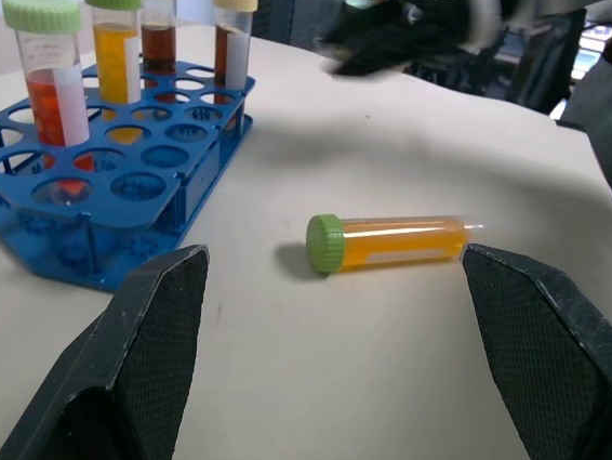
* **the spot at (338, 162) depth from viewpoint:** 37.5 centimetres.
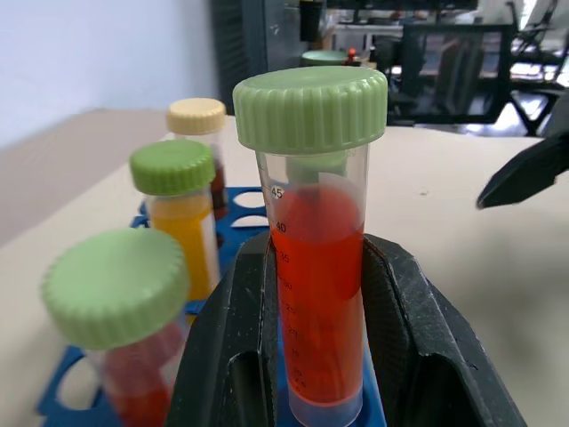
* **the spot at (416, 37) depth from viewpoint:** 102.7 centimetres.
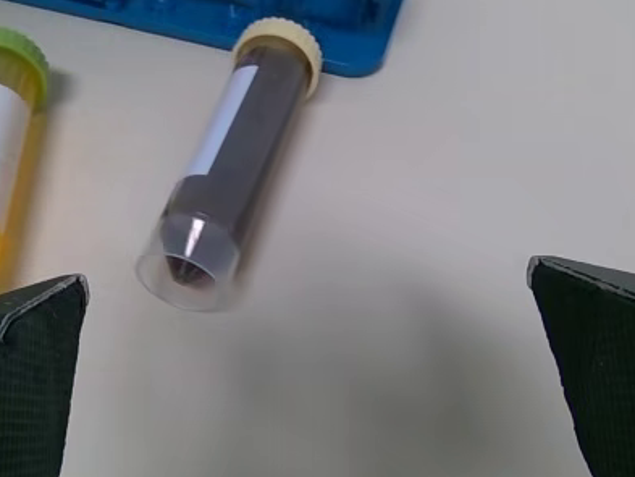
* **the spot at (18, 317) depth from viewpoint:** 7.2 centimetres.
